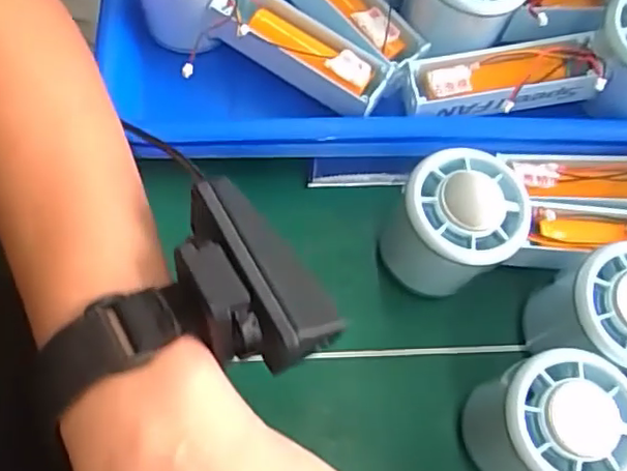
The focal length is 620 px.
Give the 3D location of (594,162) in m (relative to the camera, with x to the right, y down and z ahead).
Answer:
(0.144, -0.037, 0.330)

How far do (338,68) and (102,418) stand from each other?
0.713ft

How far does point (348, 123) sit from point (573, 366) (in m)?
0.158

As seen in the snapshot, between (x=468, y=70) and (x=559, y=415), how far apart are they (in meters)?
0.178

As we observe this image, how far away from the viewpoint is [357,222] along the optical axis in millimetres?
349

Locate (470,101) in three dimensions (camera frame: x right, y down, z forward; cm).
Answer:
(8.1, -6.9, 33.3)

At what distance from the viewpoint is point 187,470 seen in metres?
0.184

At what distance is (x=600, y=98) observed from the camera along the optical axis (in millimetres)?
348

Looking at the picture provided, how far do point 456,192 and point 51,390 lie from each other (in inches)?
10.75

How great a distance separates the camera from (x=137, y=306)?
203 millimetres

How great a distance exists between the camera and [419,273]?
0.322m

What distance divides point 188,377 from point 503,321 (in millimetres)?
191

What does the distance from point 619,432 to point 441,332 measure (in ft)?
0.314

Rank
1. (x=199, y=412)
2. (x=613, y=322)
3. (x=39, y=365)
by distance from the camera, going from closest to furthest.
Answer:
(x=199, y=412) → (x=613, y=322) → (x=39, y=365)

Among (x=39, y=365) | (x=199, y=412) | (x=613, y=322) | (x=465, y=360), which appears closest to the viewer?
(x=199, y=412)

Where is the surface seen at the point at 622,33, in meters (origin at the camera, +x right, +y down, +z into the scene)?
(0.150, -0.098, 0.319)

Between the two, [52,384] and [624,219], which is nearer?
[624,219]

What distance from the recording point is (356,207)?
352 mm

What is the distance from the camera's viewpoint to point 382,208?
1.155 ft

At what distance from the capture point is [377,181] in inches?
14.05

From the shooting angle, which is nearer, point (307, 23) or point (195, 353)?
point (195, 353)

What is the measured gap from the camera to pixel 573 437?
0.247 metres

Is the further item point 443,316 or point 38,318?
point 443,316
